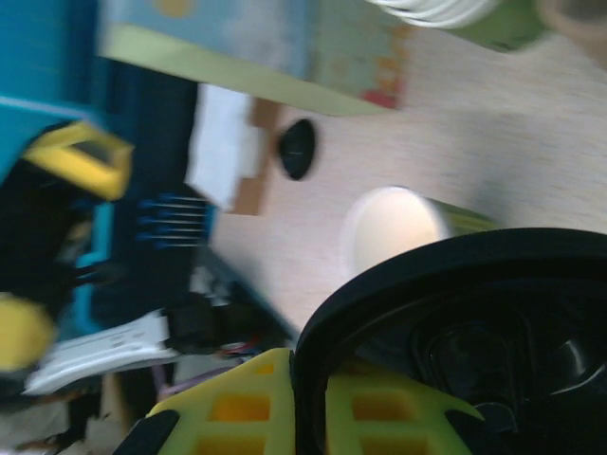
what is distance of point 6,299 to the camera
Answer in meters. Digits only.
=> 0.162
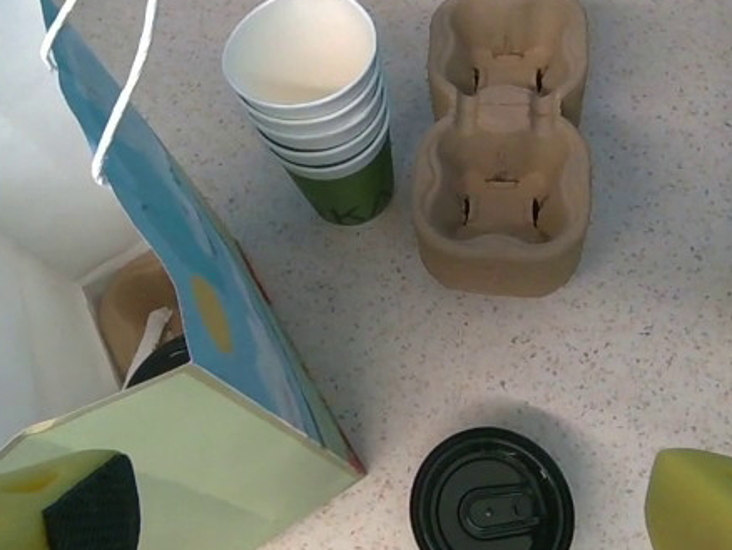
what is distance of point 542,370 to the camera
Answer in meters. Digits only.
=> 0.439
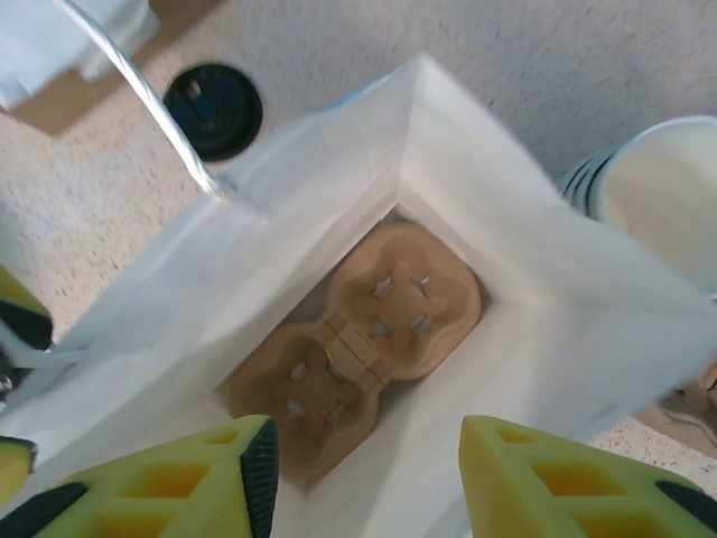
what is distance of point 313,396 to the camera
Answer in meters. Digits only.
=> 0.363
